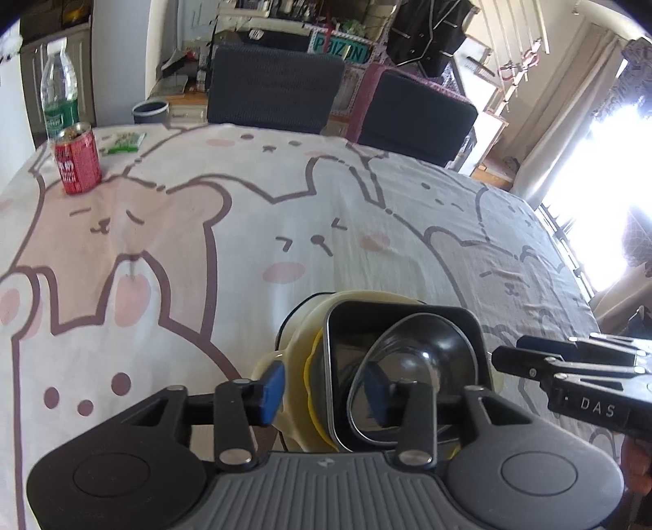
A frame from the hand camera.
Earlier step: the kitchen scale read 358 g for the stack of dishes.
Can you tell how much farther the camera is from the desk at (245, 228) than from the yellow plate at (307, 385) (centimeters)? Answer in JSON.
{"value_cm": 15.4}
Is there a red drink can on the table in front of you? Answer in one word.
Yes
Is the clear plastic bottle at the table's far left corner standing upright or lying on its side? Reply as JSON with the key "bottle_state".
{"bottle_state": "upright"}
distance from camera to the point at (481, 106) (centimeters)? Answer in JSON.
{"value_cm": 173.1}
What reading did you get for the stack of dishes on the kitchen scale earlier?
It read 358 g.
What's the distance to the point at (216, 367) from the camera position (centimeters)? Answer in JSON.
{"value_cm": 25.8}
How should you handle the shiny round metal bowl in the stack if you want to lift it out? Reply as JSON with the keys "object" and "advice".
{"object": "metal bowl", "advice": "Pinch it gently by the rim and lift slowly so it doesn't slip or drag the dishes beneath it."}
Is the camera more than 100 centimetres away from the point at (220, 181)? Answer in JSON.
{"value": false}
